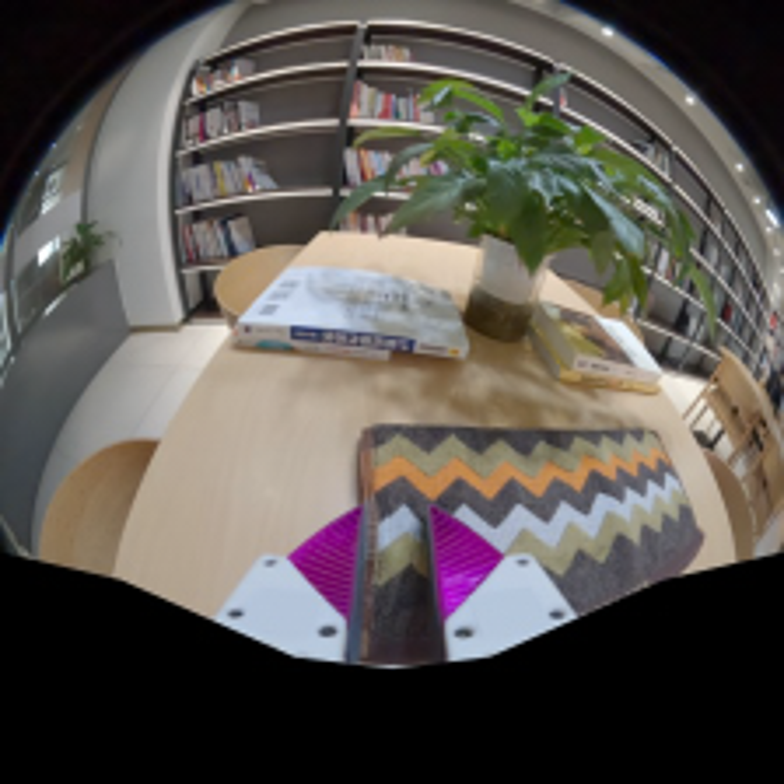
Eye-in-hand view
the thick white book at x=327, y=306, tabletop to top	3.9 centimetres
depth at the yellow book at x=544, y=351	37.1 centimetres
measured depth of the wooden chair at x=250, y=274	64.2 centimetres
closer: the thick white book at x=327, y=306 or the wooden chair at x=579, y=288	The thick white book
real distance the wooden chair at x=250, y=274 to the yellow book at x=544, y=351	64.8 centimetres
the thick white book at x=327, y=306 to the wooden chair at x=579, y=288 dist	83.2 centimetres
